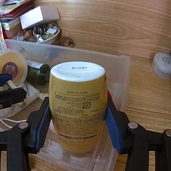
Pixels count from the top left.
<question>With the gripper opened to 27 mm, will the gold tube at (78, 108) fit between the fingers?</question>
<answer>no</answer>
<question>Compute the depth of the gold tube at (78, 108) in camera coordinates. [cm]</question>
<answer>8.9</answer>
